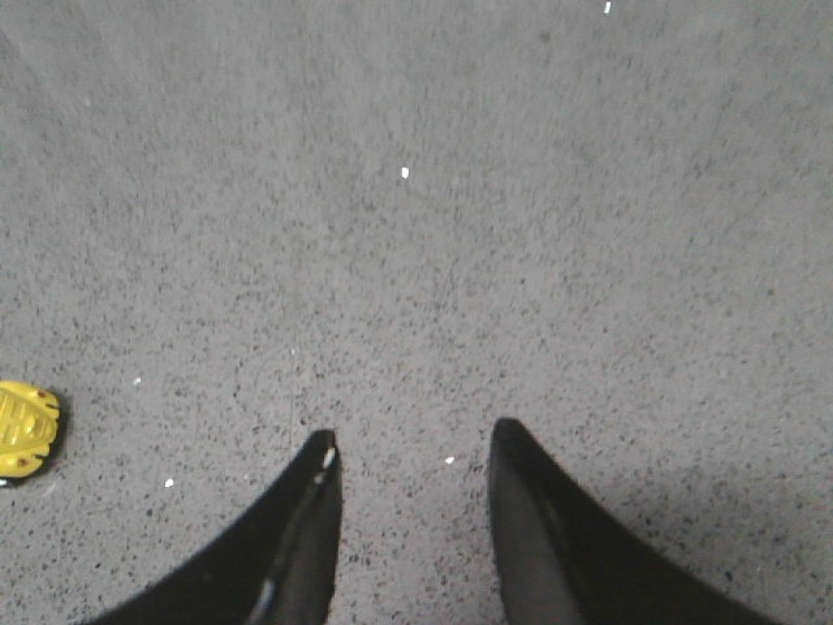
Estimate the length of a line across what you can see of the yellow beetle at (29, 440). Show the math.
True span ≈ 4.2 cm
Endpoints: (29, 384), (29, 474)
Apparent span = 474 − 384 = 90 px
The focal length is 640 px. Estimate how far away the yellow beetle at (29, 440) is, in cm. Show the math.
Depth = focal length × true span / apparent span = 640 × 4.2 / 90 = 29.9 cm
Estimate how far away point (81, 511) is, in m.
0.288
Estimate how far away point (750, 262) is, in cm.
32.3
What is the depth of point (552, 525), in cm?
7.9
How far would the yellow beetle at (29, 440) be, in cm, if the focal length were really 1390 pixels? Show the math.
Depth = focal length × true span / apparent span = 1390 × 4.2 / 90 = 64.9 cm
